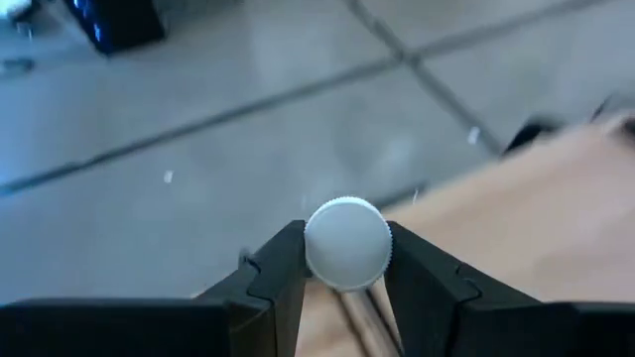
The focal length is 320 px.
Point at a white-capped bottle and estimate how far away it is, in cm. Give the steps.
Location: (347, 243)
Edges: (345, 196), (352, 289)
Size in the image = √((352 - 345)² + (289 - 196)²) = 93 px
Physical size ≈ 2.8 cm
Depth = focal length × physical size / size in the image = 320 × 2.8 / 93 = 9.6 cm
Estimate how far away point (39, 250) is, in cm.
144.6
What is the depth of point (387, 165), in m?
1.619
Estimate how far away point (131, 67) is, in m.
2.173
